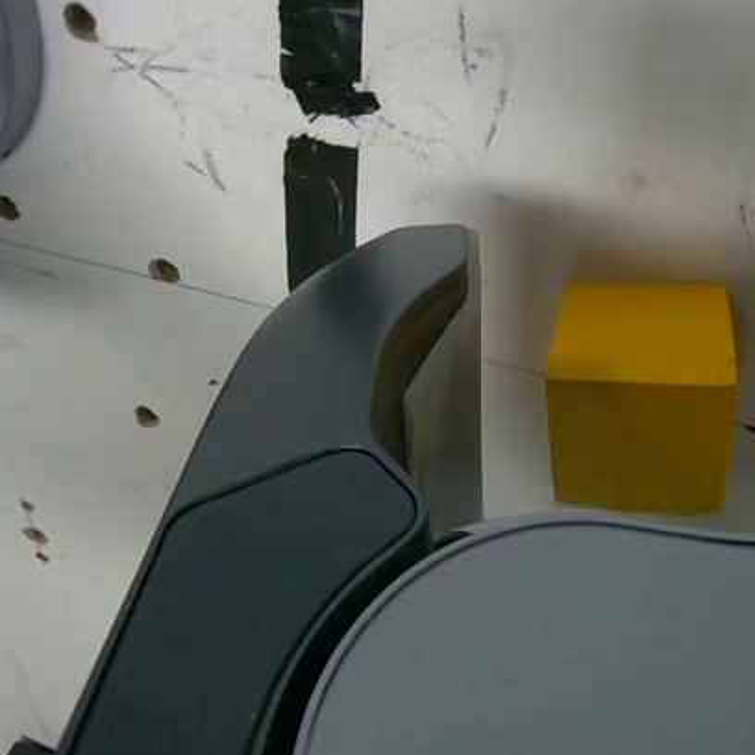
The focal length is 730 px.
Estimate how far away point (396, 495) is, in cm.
7.1
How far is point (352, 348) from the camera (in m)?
0.089
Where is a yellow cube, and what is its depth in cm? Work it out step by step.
Pixel: (641, 393)
Edge pixels: (545, 395), (736, 400)
Apparent size = sqrt((736 - 545)^2 + (400 - 395)^2) = 191 px
True size ≈ 3.9 cm
Distance from the camera = focal length * true size / apparent size = 730 * 3.9 / 191 = 14.9 cm
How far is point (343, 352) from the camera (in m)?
0.089
